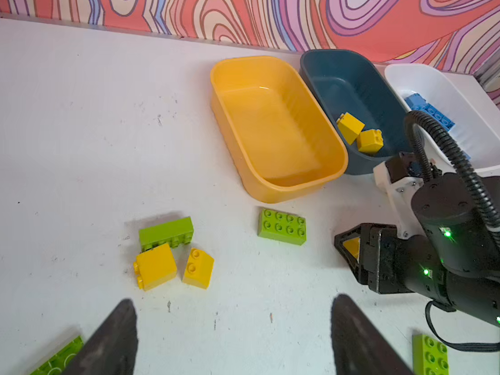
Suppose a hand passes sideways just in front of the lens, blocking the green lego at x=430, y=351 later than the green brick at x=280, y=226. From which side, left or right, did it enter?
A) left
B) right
A)
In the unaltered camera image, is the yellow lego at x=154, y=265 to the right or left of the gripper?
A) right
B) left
B)
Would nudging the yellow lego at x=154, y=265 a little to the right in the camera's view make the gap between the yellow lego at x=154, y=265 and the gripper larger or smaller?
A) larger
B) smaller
B)
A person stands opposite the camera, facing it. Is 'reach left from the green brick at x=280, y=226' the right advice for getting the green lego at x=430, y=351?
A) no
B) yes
B)
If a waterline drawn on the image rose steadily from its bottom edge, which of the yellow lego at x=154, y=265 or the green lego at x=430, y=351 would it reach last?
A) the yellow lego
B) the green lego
A)
